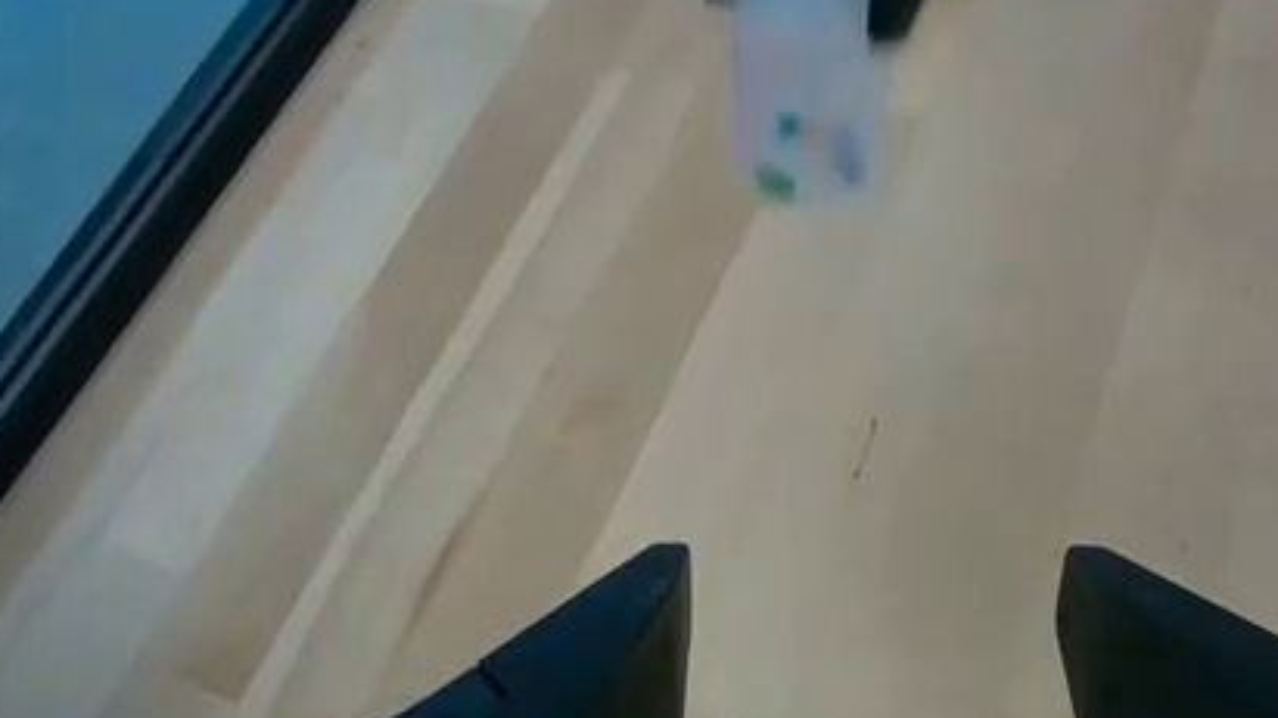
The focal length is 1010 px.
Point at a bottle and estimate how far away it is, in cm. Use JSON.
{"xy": [813, 82], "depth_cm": 20.0}
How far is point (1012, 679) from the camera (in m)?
0.297
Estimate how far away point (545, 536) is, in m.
0.345
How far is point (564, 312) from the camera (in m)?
0.384
